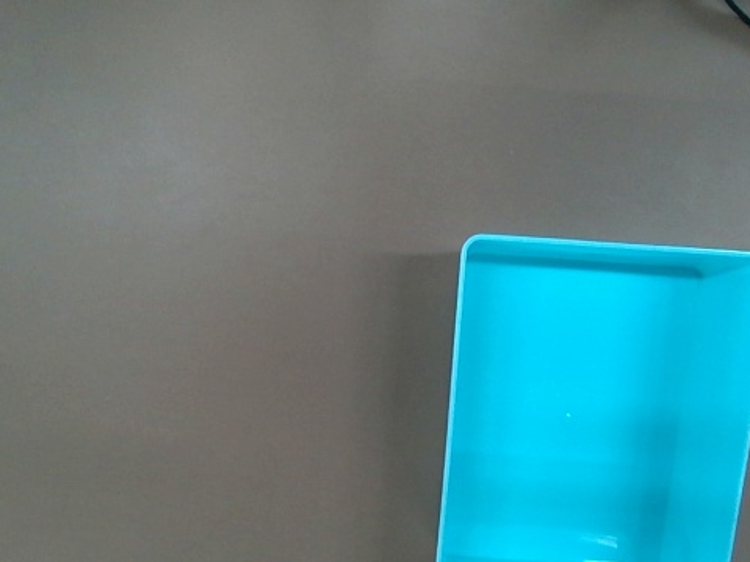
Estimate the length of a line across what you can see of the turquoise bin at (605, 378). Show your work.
Actual size ≈ 25.1 cm
Edges: (448, 424), (747, 449)
Size in the image = √((747 − 448)² + (449 − 424)²) = 300 px
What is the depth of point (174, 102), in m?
0.535
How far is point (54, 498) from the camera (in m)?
0.602
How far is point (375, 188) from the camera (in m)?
0.545
